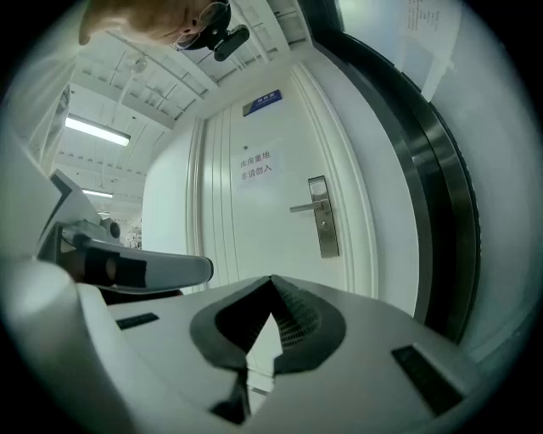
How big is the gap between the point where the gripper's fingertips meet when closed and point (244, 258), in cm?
56.4

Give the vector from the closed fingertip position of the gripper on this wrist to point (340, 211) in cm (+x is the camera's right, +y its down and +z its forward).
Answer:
(26.1, -6.9, 33.3)

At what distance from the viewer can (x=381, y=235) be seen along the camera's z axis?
0.367 m

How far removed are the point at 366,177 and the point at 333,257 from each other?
32.9cm

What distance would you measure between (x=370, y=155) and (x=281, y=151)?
1.324 ft

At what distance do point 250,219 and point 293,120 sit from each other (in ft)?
1.898

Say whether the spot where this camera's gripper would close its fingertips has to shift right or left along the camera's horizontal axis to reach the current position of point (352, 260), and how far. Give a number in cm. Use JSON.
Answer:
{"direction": "right", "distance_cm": 29.5}

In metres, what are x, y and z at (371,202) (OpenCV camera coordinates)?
(0.358, -0.049, 0.393)

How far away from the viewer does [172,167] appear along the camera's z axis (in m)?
1.083

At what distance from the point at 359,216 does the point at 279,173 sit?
1.287 ft

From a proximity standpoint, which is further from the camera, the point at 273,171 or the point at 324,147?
the point at 273,171

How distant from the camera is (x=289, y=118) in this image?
0.602 m

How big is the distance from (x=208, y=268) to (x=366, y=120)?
73.3cm

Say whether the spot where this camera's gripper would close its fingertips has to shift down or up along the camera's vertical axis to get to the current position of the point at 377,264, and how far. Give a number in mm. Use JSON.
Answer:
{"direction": "down", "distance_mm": 110}

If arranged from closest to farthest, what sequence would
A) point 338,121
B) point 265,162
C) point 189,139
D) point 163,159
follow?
point 338,121, point 265,162, point 189,139, point 163,159

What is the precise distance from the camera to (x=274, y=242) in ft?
1.875

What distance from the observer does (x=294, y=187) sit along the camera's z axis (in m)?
0.556

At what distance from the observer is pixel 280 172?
593mm

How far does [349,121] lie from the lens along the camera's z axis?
0.440 meters

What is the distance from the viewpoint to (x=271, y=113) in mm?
657

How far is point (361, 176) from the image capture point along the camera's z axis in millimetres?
395

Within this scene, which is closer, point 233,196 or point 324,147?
point 324,147

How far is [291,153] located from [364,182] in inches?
13.92

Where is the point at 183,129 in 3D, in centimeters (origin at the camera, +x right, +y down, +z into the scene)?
(-101.2, -99.5, 113.4)

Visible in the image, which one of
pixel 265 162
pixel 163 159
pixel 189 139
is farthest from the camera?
pixel 163 159

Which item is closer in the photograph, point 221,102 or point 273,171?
point 273,171

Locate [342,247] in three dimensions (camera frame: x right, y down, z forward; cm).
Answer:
(26.6, 12.2, 44.0)
